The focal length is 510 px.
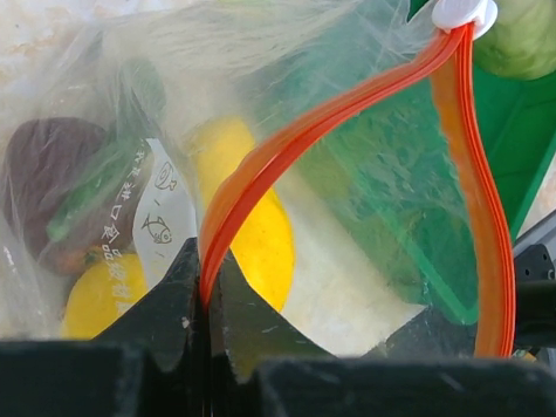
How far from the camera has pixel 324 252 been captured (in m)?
0.42

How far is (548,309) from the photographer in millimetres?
471

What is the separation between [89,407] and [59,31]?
13.22 inches

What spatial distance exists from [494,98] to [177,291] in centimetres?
57.7

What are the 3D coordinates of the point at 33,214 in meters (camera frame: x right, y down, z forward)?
(-0.141, 0.004, 0.274)

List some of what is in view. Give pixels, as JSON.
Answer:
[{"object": "white slider", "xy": [465, 9]}, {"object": "white printed label", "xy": [160, 217]}, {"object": "orange-red zipper", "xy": [335, 115]}]

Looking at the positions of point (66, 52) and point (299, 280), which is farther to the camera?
point (299, 280)

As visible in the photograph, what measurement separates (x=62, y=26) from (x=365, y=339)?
33.3 centimetres

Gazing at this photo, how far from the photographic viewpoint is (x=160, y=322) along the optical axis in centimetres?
8.5

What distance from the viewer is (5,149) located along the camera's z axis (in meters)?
0.28

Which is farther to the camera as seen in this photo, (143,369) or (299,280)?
(299,280)

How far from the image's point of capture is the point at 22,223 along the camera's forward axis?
0.28 meters

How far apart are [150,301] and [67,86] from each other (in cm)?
26.2

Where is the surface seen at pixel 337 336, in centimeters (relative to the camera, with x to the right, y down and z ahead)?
(4.5, 10.2, 41.7)

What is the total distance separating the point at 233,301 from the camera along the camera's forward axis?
0.10 metres

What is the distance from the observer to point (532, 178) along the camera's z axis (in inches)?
19.84

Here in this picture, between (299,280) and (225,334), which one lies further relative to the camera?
(299,280)

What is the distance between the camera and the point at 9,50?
0.955 ft
